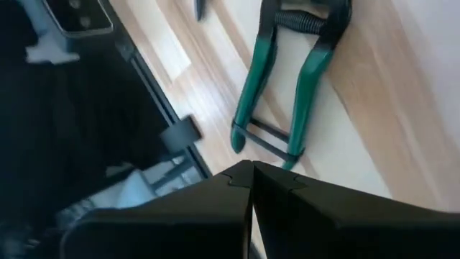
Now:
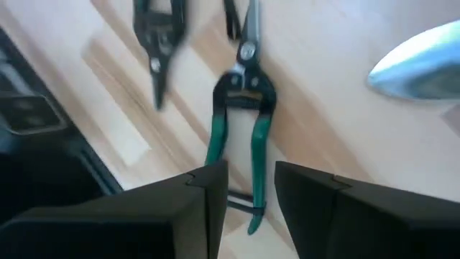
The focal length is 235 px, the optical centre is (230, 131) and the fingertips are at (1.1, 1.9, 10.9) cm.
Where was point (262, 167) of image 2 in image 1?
[306, 111]
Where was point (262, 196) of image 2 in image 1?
[299, 143]
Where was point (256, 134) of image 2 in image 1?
[307, 69]
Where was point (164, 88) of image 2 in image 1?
out of view
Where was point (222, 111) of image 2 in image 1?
[269, 32]
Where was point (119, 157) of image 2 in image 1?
[163, 67]
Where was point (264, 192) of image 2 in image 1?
[304, 138]
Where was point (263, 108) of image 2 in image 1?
[324, 35]
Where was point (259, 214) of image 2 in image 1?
[291, 161]
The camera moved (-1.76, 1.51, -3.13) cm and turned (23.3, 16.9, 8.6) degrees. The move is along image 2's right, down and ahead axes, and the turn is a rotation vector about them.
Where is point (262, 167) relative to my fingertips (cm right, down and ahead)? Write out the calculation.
Match in image 1: (306, 111)
Lens distortion: small
Corrected for the turn = (306, 111) rotated by (-23.3, -16.9, -8.6) degrees = (239, 202)
Shift in y = 202 − 167 = 35 px
Pixels from centre = 202 − 131 = 71 px
Depth = (focal length × move down − pixels from centre × move ahead) / shift = (235 × 1.51 − 71 × (-3.13)) / 35 = (354.85 − (-222.23)) / 35 = 577.08 / 35 = 16.5 cm
Right of the camera = (x − centre x) × depth / focal length = (262 − 230) × 16.5 / 235 = 2.2 cm
Down from the camera = (y − centre y) × depth / focal length = (167 − 131) × 16.5 / 235 = 2.5 cm
Offset = (right, down, depth) − fingertips = (2.2, 2.5, 16.5) − (1.1, 1.9, 10.9) = (1.1, 0.6, 5.6) cm
Between the fingers? no
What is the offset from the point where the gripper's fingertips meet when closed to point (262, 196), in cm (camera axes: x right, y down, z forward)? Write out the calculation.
Match in image 1: (299, 143)
Lens distortion: small
Corrected for the turn = (299, 143) rotated by (-23.3, -16.9, -8.6) degrees = (239, 238)
Shift in y = 238 − 196 = 42 px
Pixels from centre = 238 − 131 = 107 px
Depth = (focal length × move down − pixels from centre × move ahead) / shift = (235 × 1.51 − 107 × (-3.13)) / 42 = (354.85 − (-334.91)) / 42 = 689.76 / 42 = 16.4 cm
Right of the camera = (x − centre x) × depth / focal length = (262 − 230) × 16.4 / 235 = 2.2 cm
Down from the camera = (y − centre y) × depth / focal length = (196 − 131) × 16.4 / 235 = 4.5 cm
Offset = (right, down, depth) − fingertips = (2.2, 4.5, 16.4) − (1.1, 1.9, 10.9) = (1.1, 2.6, 5.5) cm
Between the fingers? no
